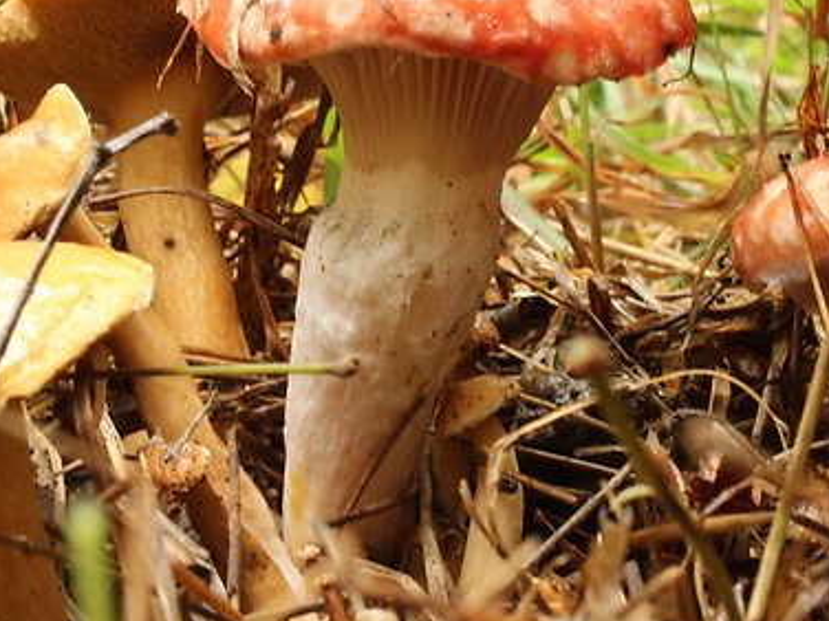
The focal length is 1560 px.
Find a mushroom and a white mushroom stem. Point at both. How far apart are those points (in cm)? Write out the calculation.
Mushroom: pixel (413, 157), depth ≈ 14.2 cm
White mushroom stem: pixel (393, 276), depth ≈ 14.3 cm
Offset across the image ≈ 1.1 cm
Depth offset = 14.3 - 14.2 = 0.1 cm
Total distance = sqrt(offset across the image^2 + depth offset^2) = sqrt(1.1^2 + 0.1^2) = 1.1 cm
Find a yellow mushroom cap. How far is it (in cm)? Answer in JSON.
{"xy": [84, 25], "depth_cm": 16.9}
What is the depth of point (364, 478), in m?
0.151
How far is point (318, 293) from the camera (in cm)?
14.7
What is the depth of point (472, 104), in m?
0.138
